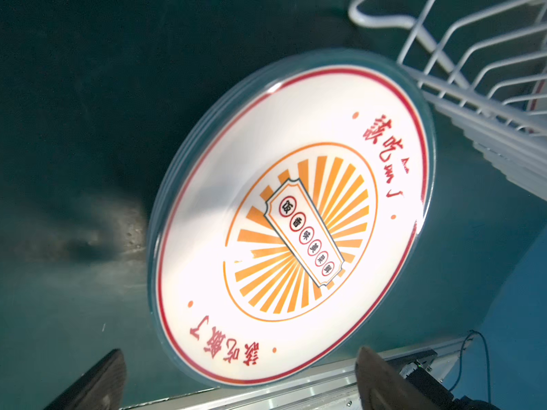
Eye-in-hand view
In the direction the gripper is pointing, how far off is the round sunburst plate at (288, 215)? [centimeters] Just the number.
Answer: 7.0
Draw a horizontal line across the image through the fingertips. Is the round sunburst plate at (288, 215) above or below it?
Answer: above
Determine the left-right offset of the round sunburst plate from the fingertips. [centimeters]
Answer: right by 3.3
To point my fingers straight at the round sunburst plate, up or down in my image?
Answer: up
